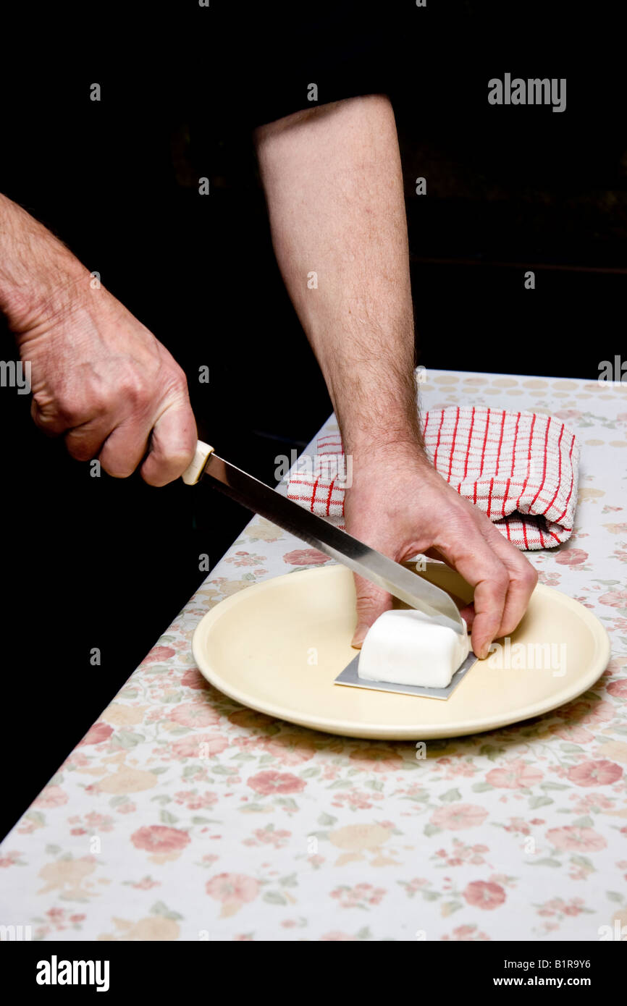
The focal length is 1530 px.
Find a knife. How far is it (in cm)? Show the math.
Location: (323, 535)
Edge pixels: (194, 457), (464, 630)
Apparent size = √((464 − 194)² + (630 − 457)²) = 321 px
Actual size ≈ 20.6 cm
Distance = focal length × actual size / apparent size = 1530 × 20.6 / 321 = 98.2 cm
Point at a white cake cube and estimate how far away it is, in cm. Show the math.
Location: (412, 650)
Edge pixels: (361, 649), (469, 652)
Apparent size = √((469 − 361)² + (652 − 649)²) = 108 px
Actual size ≈ 6.7 cm
Distance = focal length × actual size / apparent size = 1530 × 6.7 / 108 = 94.9 cm
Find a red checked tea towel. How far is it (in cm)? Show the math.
Location: (475, 469)
Edge pixels: (296, 467), (575, 472)
Apparent size = √((575 − 296)² + (472 − 467)²) = 279 px
Actual size ≈ 22.9 cm
Distance = focal length × actual size / apparent size = 1530 × 22.9 / 279 = 125.6 cm
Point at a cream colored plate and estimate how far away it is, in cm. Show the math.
Location: (316, 639)
Edge pixels: (192, 648), (600, 672)
Apparent size = √((600 − 192)² + (672 − 648)²) = 409 px
Actual size ≈ 26.1 cm
Distance = focal length × actual size / apparent size = 1530 × 26.1 / 409 = 97.6 cm
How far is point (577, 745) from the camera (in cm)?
90.9
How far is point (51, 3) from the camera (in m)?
1.21
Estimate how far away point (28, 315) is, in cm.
98.9
